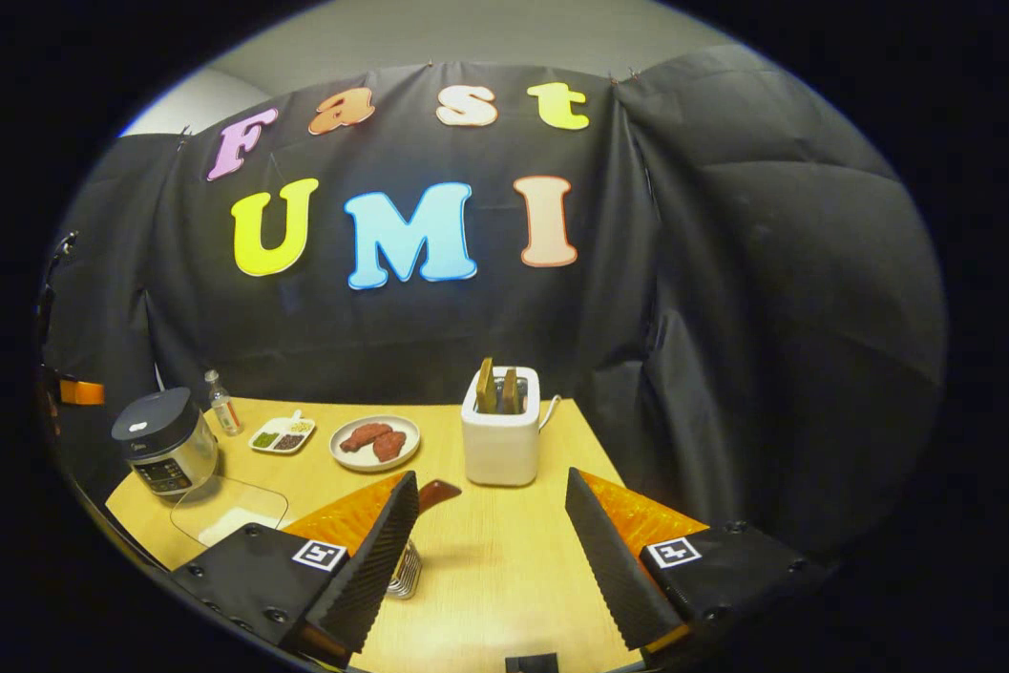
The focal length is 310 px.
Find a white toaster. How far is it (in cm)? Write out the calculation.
Position in the image: (502, 425)
Opposite edges: (462, 426), (538, 426)
Size in the image = 538 − 462 = 76 px
Actual size ≈ 11.5 cm
Distance = focal length × actual size ÷ size in the image = 310 × 11.5 ÷ 76 = 46.9 cm
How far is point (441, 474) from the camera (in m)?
0.517
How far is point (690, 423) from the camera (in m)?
0.677
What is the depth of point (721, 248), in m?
0.560
